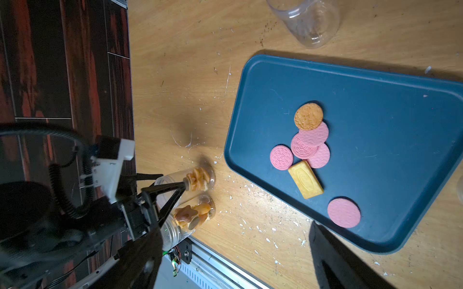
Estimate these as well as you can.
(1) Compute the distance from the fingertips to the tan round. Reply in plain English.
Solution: Around 22.2 cm to the tan round.
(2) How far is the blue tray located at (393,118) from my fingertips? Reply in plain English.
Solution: Something like 24.7 cm.
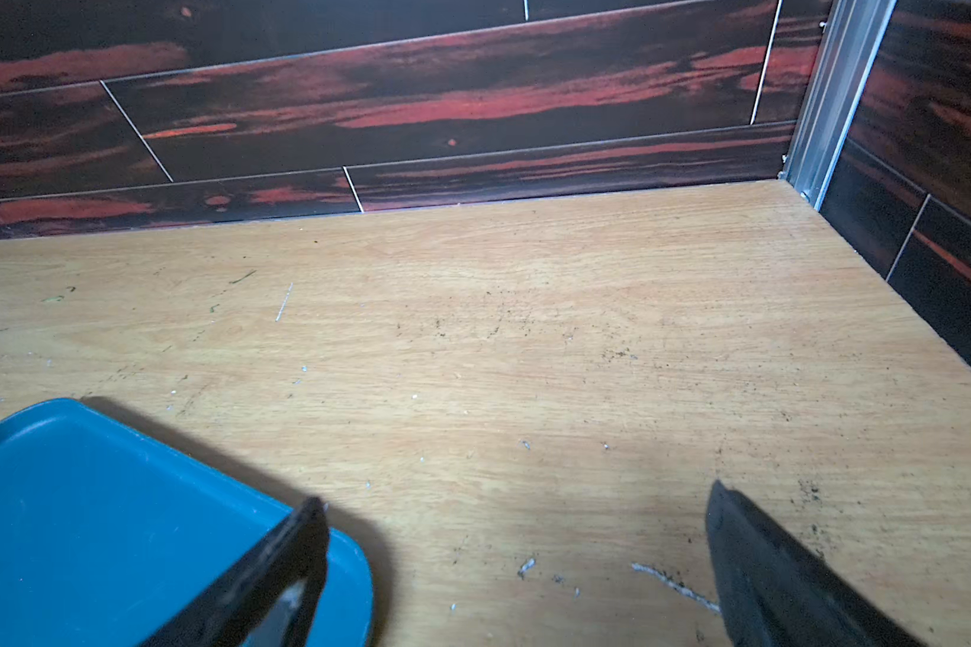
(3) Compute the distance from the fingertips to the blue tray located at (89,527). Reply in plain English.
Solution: Around 26.5 cm to the blue tray.
